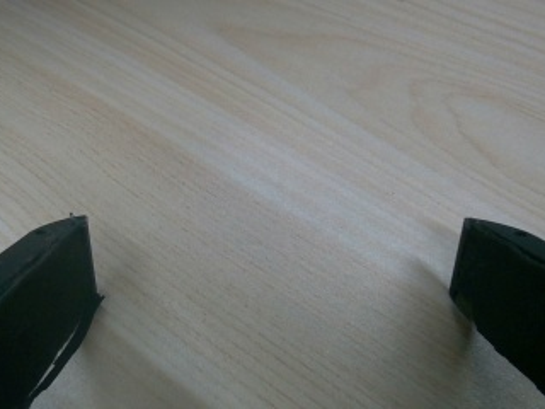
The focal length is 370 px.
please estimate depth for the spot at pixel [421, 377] 92 millimeters
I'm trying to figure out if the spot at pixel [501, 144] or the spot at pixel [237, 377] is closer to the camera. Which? the spot at pixel [237, 377]
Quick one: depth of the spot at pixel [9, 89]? 123 millimeters
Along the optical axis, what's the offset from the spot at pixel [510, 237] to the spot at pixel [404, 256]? 32 millimeters
